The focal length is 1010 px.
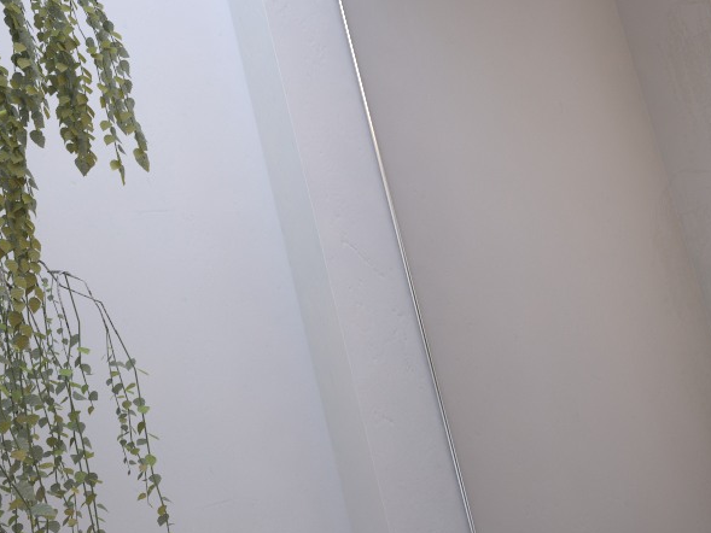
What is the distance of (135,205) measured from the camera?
326cm

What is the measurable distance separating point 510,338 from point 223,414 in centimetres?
84

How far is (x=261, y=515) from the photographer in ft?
10.2

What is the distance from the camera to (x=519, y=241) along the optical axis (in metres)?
3.02

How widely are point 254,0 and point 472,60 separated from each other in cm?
81

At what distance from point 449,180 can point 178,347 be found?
3.02ft

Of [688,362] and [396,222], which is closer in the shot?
[688,362]

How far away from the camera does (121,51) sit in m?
2.06

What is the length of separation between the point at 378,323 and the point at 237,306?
0.42 metres

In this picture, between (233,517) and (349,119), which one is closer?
(233,517)

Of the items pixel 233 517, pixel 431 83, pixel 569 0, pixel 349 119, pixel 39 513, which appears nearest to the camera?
pixel 39 513

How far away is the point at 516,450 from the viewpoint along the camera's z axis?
3058 mm

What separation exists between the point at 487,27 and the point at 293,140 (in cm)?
72

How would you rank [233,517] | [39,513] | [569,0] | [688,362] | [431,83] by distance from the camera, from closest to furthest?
[39,513], [688,362], [569,0], [233,517], [431,83]

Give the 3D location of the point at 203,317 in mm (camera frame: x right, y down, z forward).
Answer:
(-418, 153, 3241)

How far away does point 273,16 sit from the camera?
3.53m

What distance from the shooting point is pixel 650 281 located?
2.62 m

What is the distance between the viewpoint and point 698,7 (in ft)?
8.09

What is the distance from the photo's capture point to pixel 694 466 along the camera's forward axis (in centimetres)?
251

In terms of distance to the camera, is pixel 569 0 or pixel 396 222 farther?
pixel 396 222

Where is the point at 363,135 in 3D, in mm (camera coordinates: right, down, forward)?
(29, -438, 3563)

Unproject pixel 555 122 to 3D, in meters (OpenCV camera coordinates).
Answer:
(0.55, -0.41, 2.88)

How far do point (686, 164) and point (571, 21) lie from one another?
0.58m
